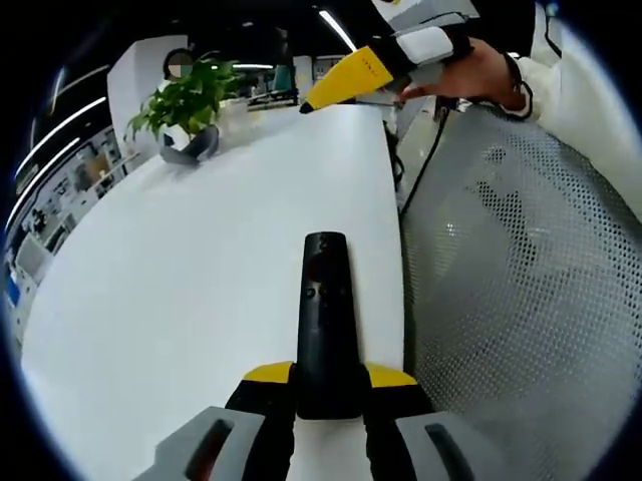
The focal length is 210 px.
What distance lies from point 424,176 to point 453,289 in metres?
0.130

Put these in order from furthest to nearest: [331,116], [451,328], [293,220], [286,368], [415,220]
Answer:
[331,116] → [293,220] → [415,220] → [451,328] → [286,368]

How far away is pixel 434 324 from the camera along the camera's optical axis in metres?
0.146

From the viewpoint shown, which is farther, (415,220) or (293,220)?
(293,220)

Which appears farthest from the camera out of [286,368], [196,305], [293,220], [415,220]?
[293,220]

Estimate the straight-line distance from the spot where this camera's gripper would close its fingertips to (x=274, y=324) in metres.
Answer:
0.048

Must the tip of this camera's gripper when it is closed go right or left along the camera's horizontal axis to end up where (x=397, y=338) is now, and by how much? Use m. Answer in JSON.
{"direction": "right", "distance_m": 0.048}

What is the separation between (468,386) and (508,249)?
0.097 m

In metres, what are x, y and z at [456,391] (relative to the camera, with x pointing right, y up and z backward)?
(0.086, -0.092, -0.105)

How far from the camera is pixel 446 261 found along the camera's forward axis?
15.8 cm

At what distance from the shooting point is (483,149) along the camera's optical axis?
133 mm

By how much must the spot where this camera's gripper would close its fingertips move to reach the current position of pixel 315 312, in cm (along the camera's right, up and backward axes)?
(-0.7, 1.7, -0.3)

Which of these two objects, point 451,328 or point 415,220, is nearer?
point 451,328

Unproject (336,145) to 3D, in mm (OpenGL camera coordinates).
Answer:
(10, 244, -418)

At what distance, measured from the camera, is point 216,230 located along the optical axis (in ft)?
0.753

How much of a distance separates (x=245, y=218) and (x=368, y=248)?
0.499 ft

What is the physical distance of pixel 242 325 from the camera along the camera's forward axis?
149mm

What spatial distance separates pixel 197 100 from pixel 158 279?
0.496m

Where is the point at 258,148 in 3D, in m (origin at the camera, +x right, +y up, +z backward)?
(-0.177, 0.263, -0.443)

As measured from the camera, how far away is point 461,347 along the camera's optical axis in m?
0.119

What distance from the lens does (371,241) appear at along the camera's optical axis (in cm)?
20.5

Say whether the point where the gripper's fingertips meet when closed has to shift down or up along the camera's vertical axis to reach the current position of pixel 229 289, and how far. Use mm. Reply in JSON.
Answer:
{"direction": "up", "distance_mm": 22}

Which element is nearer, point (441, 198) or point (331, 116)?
point (441, 198)

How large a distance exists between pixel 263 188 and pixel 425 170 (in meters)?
0.223

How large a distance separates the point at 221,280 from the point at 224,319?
4.3 cm

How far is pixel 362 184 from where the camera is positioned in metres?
0.288

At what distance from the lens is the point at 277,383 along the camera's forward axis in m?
0.080
